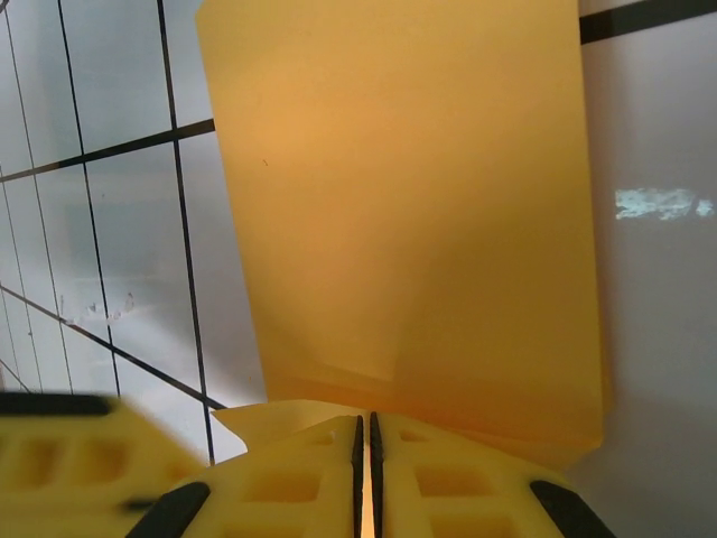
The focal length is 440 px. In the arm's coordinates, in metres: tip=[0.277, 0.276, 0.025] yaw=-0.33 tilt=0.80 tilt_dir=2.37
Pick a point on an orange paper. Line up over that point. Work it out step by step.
Orange paper: at (416, 202)
Spot straight below the gripper: (401, 417)
Error right in the picture ≈ 0.006 m
Error up in the picture ≈ 0.048 m
Picture right, in the arm's axes = (cos(yaw), sin(yaw)) = (cos(-0.33), sin(-0.33)) = (0.946, -0.324)
Picture up, in the arm's axes = (-sin(yaw), cos(yaw)) = (0.324, 0.946)
Move = error right * picture right + error up * picture up = 0.006 * (0.946, -0.324) + 0.048 * (0.324, 0.946) = (0.021, 0.043) m
Target = tip + move = (0.277, 0.276) + (0.021, 0.043) = (0.298, 0.319) m
Distance to move = sqrt(0.021^2 + 0.043^2) = 0.048 m
Lined up to begin with (within 0.02 m)? 0.048 >= 0.02, so no
